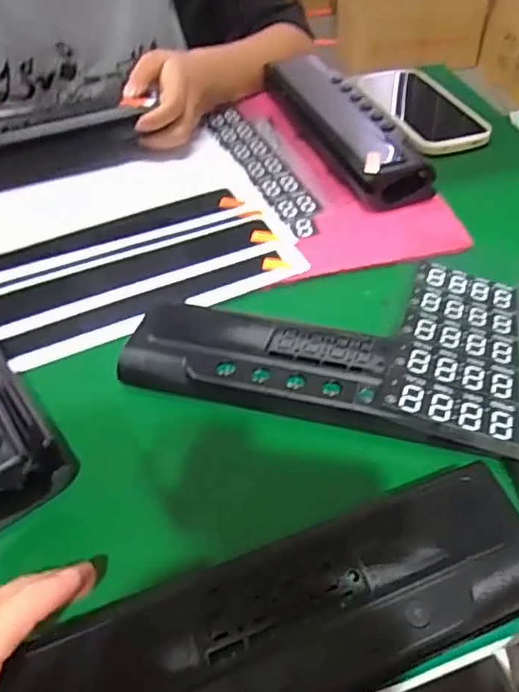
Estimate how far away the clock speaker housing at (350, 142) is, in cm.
56.5
